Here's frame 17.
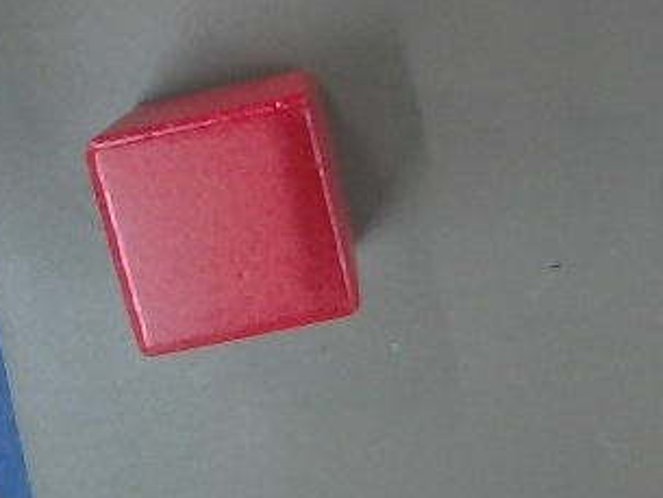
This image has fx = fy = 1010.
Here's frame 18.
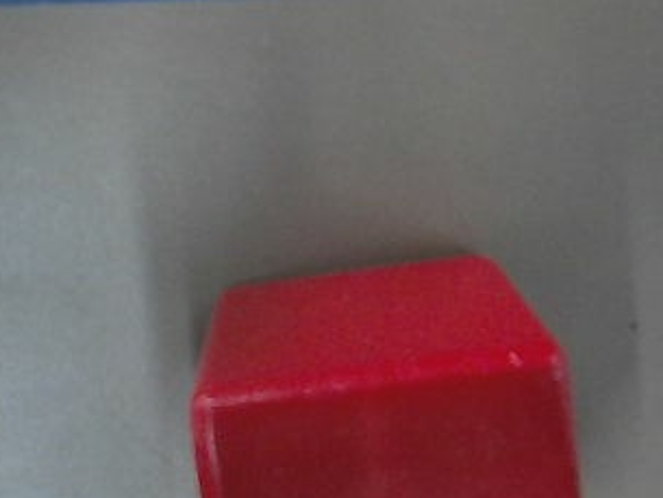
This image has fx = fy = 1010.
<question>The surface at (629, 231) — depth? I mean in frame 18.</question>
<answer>0.176 m.</answer>
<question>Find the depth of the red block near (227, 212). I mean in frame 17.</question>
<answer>0.207 m.</answer>
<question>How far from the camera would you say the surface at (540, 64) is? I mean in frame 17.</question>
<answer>0.250 m.</answer>
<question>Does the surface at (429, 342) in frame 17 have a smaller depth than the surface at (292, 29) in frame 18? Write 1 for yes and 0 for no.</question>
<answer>0</answer>
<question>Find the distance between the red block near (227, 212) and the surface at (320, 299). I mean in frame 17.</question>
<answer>0.027 m.</answer>
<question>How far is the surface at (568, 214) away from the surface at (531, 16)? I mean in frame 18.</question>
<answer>0.035 m.</answer>
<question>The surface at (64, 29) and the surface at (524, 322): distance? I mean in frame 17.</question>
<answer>0.140 m.</answer>
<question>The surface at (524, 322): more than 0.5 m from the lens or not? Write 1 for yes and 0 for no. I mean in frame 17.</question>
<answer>0</answer>
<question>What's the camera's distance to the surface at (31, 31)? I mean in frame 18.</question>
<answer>0.164 m.</answer>
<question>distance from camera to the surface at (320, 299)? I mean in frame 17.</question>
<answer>0.212 m.</answer>
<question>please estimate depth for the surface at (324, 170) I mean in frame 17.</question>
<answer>0.206 m.</answer>
